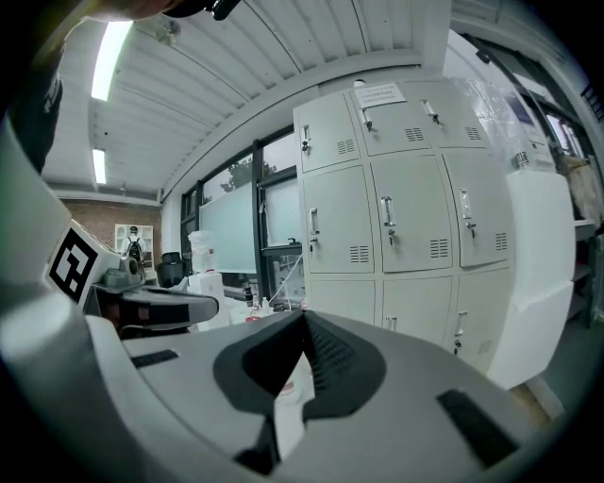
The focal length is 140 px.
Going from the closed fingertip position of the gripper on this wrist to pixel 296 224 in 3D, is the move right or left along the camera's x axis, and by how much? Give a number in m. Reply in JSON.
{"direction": "left", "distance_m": 0.082}

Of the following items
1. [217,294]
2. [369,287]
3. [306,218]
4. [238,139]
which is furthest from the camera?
[238,139]

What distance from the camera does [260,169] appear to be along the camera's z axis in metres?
1.72

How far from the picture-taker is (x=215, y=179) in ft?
7.52

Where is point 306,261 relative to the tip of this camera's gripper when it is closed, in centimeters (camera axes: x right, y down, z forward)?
(1.2, 4.0, 50.9)

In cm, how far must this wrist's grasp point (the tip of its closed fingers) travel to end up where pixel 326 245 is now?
47.9

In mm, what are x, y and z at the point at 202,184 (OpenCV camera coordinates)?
(-2174, -1190, 2523)

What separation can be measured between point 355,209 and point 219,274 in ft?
5.20

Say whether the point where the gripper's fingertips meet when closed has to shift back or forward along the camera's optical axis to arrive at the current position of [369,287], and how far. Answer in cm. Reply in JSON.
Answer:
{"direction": "forward", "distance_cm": 39.3}

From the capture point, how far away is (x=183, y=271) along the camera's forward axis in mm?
1861

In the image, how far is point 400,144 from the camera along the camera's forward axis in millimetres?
435

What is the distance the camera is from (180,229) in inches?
112.67

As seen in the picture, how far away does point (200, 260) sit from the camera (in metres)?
1.35

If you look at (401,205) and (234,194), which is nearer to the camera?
(401,205)

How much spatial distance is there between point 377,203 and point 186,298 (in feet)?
1.89

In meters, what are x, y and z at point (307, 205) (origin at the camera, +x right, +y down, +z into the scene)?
(0.009, -0.155, 0.611)

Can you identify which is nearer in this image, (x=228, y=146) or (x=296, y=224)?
(x=296, y=224)

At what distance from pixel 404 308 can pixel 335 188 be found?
54.2cm

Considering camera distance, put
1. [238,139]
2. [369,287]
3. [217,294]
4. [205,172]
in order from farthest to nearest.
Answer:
[205,172], [238,139], [217,294], [369,287]

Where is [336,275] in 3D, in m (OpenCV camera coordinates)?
(0.125, 0.142, 0.557)

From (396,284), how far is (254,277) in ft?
5.83

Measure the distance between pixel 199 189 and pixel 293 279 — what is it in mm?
2732

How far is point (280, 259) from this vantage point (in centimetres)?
165.1

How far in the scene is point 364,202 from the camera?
0.51 m

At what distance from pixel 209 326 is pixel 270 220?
141.4cm

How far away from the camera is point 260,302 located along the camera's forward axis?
5.235 feet
